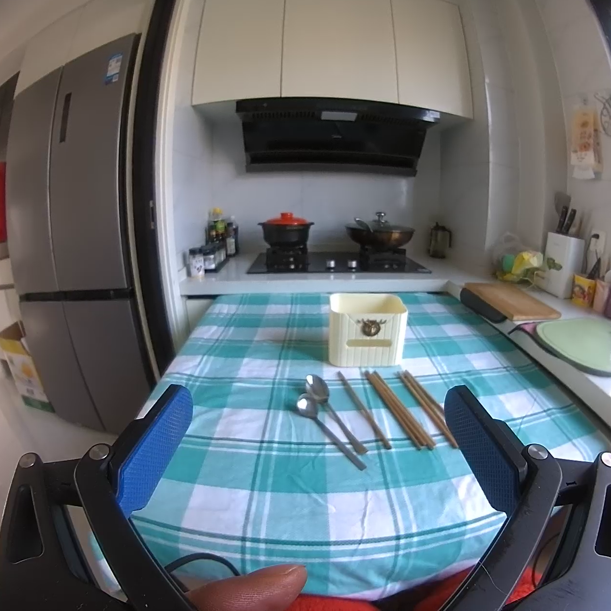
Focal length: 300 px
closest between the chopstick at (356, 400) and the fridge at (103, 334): chopstick
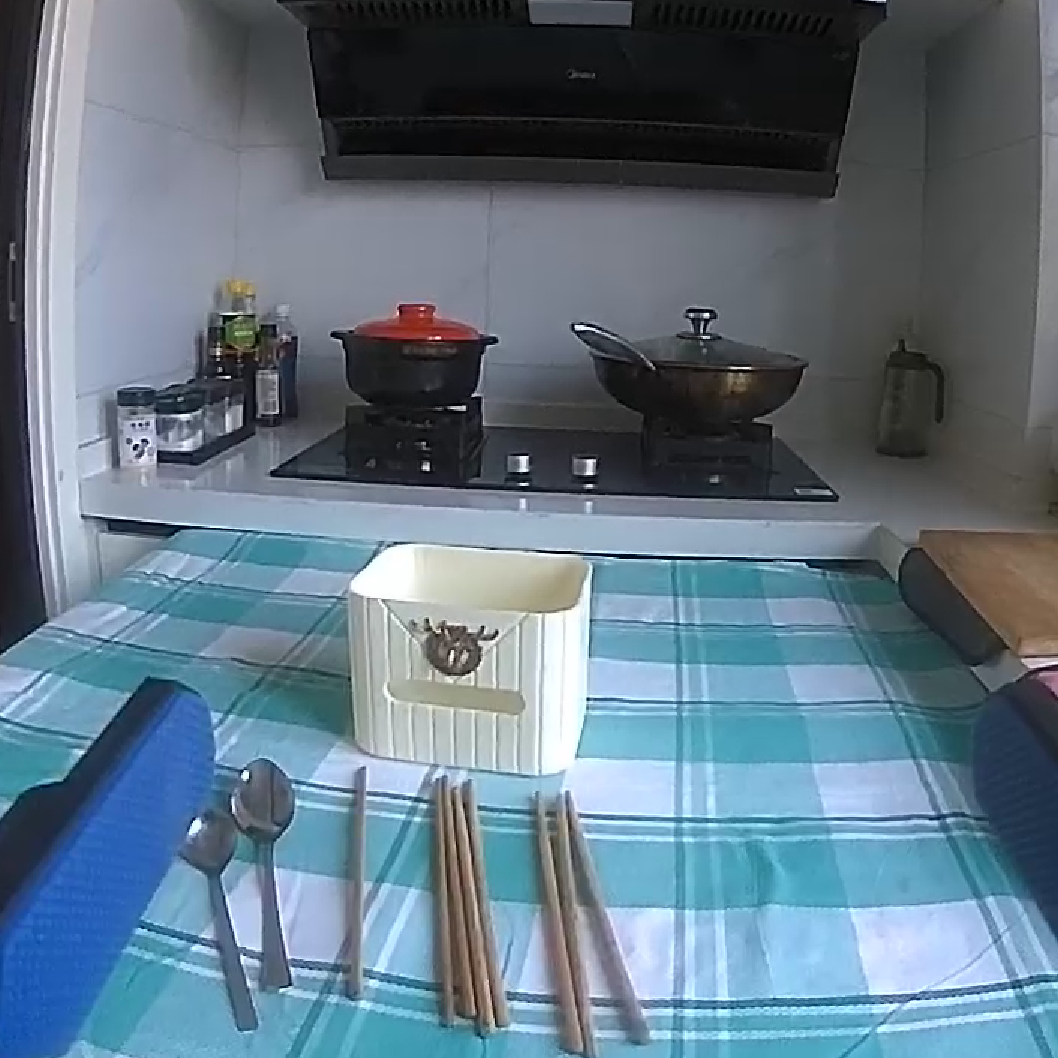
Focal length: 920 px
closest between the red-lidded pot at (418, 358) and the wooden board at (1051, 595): wooden board
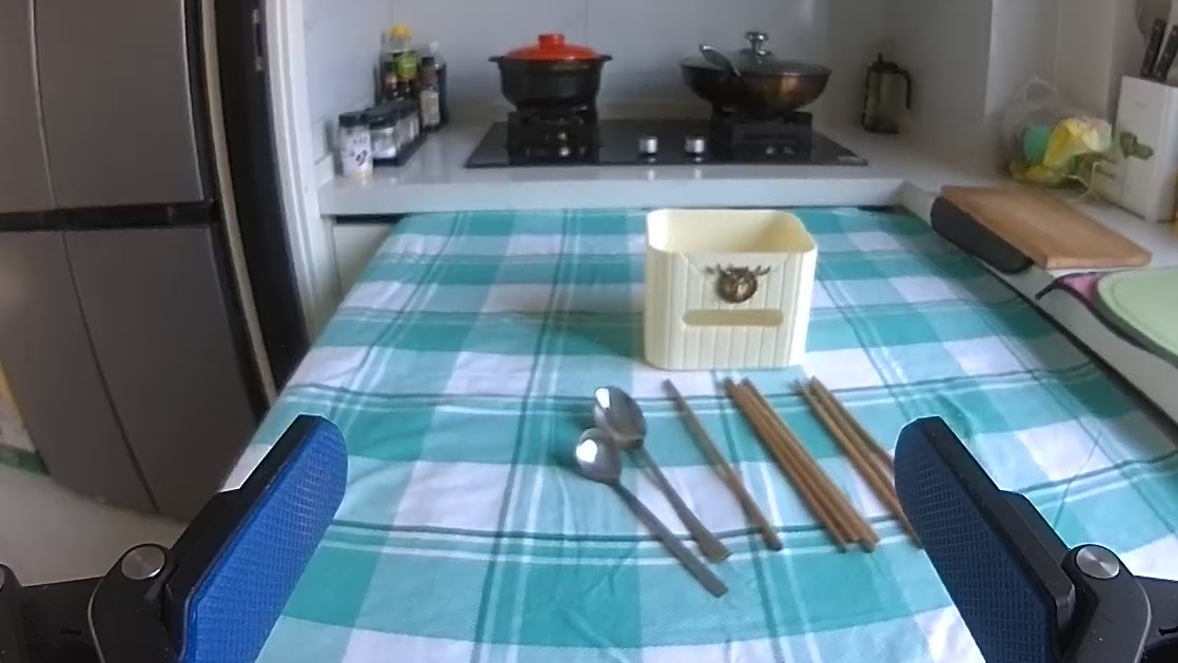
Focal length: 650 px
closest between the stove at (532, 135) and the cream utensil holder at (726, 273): cream utensil holder
